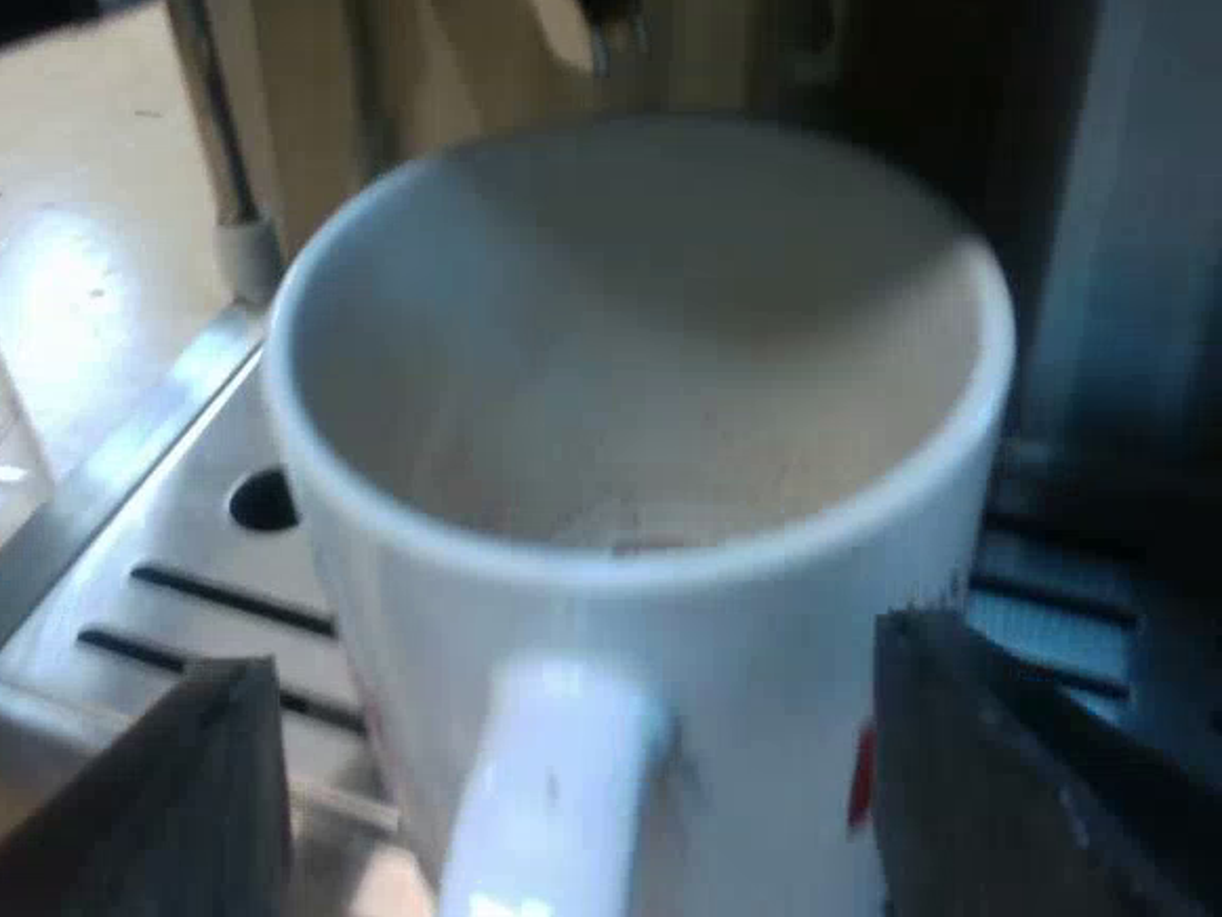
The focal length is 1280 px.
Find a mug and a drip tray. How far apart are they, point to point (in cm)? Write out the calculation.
Mug: at (636, 392), depth ≈ 19.7 cm
Drip tray: at (167, 558), depth ≈ 24.7 cm
Gap in the image plane ≈ 9.2 cm
Depth gap = 24.7 - 19.7 = 5.0 cm
Distance = sqrt(gap in the image plane^2 + depth gap^2) = sqrt(9.2^2 + 5.0^2) = 10.5 cm
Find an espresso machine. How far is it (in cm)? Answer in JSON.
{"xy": [1027, 53], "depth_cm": 18.7}
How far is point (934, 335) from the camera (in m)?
0.156
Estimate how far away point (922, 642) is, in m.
0.109
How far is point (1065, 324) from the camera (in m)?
0.224
